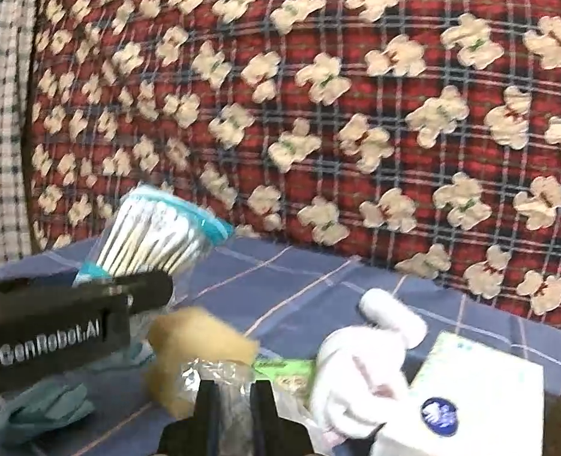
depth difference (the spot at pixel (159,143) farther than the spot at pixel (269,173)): 0.111 metres.
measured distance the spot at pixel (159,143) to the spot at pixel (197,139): 0.111 metres.
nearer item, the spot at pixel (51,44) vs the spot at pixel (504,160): The spot at pixel (504,160).
